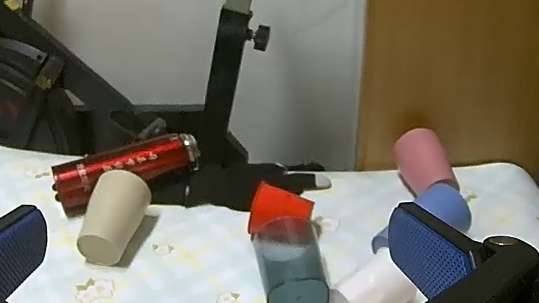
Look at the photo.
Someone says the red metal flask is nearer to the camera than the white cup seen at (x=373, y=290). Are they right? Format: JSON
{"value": "no"}
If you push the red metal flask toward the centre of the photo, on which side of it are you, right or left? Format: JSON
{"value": "left"}
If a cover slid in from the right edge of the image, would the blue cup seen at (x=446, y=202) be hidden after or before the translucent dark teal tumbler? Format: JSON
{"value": "before"}
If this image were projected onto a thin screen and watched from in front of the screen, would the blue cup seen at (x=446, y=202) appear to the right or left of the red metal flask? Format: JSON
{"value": "right"}
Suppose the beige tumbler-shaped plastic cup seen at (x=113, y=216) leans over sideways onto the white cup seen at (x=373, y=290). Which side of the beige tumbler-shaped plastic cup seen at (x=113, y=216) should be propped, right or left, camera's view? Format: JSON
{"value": "right"}
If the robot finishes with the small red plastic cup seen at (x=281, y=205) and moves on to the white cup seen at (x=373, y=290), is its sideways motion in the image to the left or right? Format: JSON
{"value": "right"}
